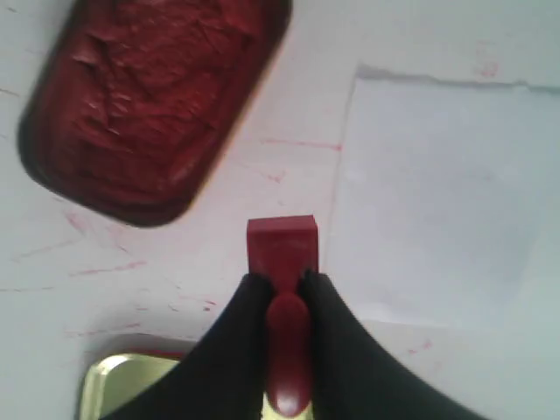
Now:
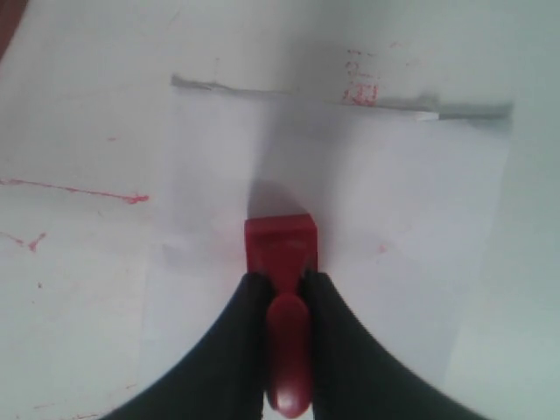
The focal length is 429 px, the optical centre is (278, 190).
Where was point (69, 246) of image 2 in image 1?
[298, 177]
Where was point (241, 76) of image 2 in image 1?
[398, 69]
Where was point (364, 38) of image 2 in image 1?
[473, 38]
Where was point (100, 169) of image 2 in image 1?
[316, 130]
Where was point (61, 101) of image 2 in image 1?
[297, 93]
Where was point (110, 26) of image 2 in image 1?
[324, 47]
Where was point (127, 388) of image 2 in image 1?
[329, 263]
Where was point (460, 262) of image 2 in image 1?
[539, 177]
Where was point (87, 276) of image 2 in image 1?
[307, 195]
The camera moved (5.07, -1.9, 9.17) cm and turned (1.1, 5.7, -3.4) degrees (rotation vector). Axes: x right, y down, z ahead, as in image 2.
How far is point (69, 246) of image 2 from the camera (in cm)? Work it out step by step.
Match in image 1: (298, 177)
Lens distortion: small
With the camera's turn undone = (298, 177) rotated by (-1.1, -5.7, 3.4) degrees = (256, 185)
Shift in x = 256 - 69 = 187 px
Pixels from centre = 256 - 278 = -22 px
Depth = (focal length × move right - pixels from centre × move ahead) / shift = (429 × 5.07 - (-22) × 9.17) / 187 = (2175.03 - (-201.74)) / 187 = 2376.77 / 187 = 12.7 cm
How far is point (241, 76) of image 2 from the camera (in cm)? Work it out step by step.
Match in image 1: (398, 69)
Lens distortion: small
With the camera's turn undone = (398, 69) rotated by (-1.1, -5.7, 3.4) degrees = (359, 86)
Shift in x = 359 - 241 = 118 px
Pixels from centre = 359 - 278 = 81 px
Depth = (focal length × move right - pixels from centre × move ahead) / shift = (429 × 5.07 - 81 × 9.17) / 118 = (2175.03 - 742.77) / 118 = 1432.26 / 118 = 12.1 cm
